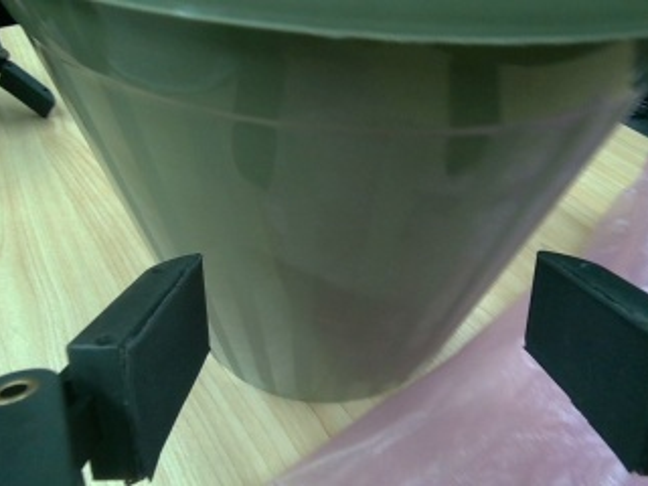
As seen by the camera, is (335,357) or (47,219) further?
(47,219)

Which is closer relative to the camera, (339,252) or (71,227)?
(339,252)

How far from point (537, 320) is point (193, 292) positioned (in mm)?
72

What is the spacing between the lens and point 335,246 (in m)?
0.120

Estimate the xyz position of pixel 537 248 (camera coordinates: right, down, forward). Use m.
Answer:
(0.141, 0.003, 0.288)

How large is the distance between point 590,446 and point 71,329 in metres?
0.264

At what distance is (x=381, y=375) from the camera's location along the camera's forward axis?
201mm

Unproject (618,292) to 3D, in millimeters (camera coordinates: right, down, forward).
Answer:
(52, 9, 76)

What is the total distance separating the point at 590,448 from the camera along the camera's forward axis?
0.663 ft

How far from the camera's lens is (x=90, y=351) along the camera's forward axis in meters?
0.063

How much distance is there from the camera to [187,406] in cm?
21.0

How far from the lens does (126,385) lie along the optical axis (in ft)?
0.211

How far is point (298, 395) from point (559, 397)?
0.131 m

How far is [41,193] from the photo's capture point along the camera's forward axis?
0.988 ft

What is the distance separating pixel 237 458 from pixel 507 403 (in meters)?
0.132

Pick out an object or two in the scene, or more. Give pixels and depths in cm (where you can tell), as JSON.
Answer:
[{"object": "bucket wall", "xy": [355, 201]}, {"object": "pink bag", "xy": [509, 416], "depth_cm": 21.2}]

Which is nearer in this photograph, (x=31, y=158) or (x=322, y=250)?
(x=322, y=250)

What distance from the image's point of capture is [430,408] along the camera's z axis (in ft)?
0.695
